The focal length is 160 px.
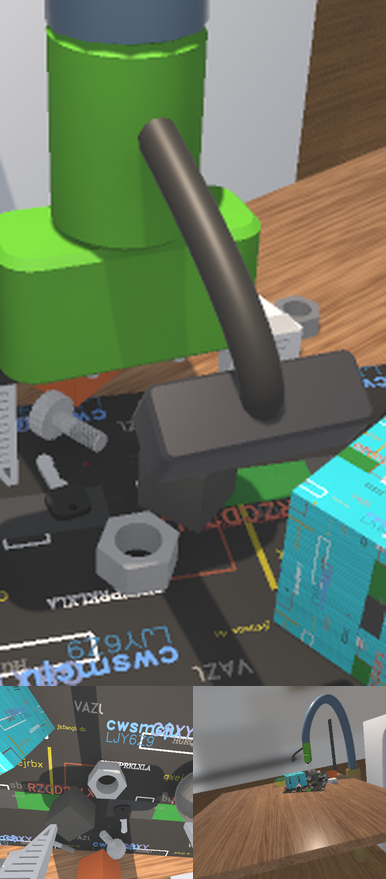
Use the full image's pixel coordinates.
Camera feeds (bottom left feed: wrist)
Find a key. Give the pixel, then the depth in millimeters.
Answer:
[123,815], 187 millimeters

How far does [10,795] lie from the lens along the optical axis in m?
0.182

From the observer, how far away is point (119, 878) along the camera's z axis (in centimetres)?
21.9

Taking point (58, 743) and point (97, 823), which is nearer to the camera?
point (58, 743)

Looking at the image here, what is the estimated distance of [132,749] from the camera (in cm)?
14.8

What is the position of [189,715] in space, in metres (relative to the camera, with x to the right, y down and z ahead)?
(0.077, -0.056, 0.131)

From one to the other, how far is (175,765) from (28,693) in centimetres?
14.1

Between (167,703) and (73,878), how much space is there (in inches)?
11.19

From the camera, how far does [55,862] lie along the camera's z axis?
0.820 feet

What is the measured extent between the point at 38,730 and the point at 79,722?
39 mm

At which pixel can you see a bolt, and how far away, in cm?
(115, 847), 19.8 cm

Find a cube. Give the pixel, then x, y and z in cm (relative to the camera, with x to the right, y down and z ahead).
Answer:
(71, 814), at (-2.2, 2.9, 14.7)

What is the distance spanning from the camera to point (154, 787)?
169 mm

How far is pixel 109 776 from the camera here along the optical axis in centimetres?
16.5

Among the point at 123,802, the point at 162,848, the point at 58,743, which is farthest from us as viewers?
the point at 162,848

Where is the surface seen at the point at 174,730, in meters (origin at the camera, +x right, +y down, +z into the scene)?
(0.068, -0.046, 0.138)

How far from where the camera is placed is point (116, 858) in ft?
0.647

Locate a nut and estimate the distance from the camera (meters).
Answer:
[109, 788], 0.163 meters

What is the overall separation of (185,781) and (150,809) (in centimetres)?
5.9

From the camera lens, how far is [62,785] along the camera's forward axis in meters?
0.172
